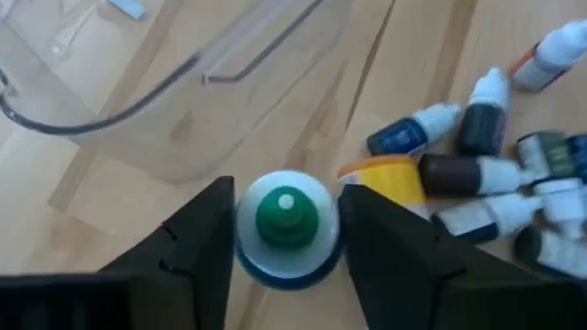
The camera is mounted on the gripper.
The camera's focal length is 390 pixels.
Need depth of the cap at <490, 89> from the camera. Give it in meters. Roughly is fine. 0.19 m.
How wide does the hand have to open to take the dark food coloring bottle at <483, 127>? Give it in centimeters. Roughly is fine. 2 cm.
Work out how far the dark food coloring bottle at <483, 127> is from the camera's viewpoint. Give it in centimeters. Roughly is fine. 18 cm.
